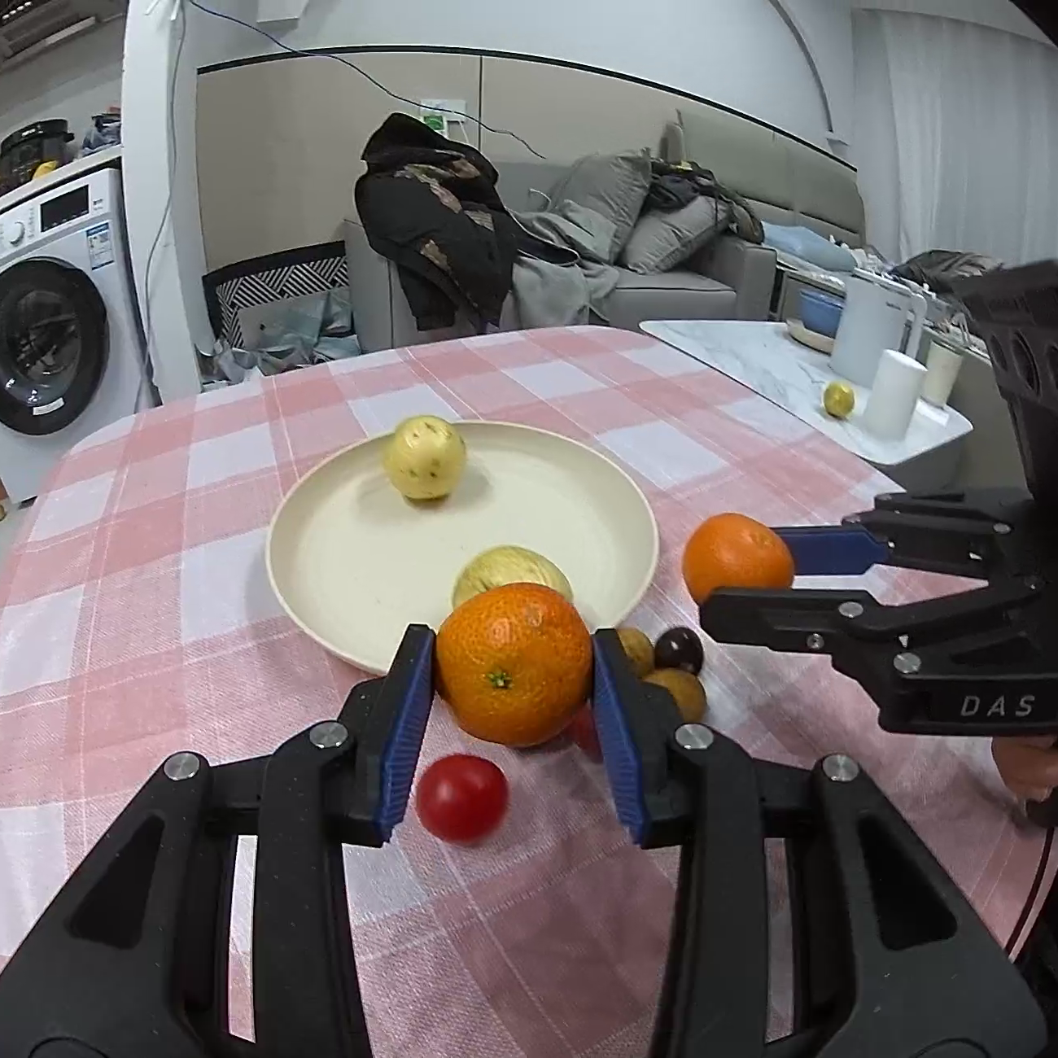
* **the pale yellow wrinkled fruit at column 423, row 453 grasp width (cm):** 4.4
* **true width of the oval orange fruit at column 513, row 652 (cm):** 3.5
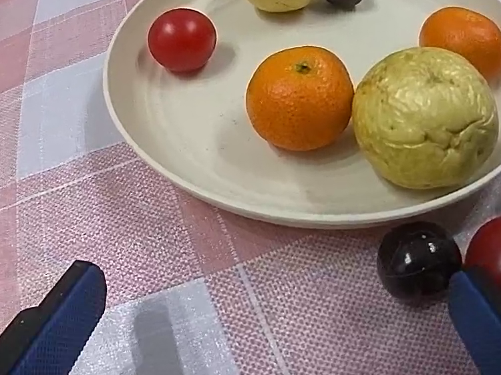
* **the red tomato at column 181, row 39 grasp width (cm):** 3.1
